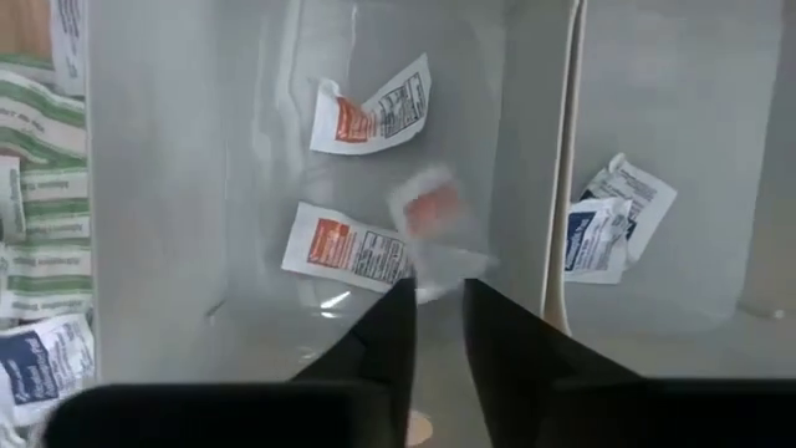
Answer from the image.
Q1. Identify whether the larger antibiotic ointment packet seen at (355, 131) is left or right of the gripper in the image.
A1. Left

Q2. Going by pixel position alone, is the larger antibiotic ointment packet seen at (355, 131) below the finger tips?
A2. Nope

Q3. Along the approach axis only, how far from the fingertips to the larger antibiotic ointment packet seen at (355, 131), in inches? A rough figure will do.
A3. 3 in

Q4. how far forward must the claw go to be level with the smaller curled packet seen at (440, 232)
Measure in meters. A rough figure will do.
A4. 0.08 m

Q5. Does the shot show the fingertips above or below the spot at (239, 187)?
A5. Below

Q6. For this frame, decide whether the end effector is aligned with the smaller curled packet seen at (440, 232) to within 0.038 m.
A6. Yep

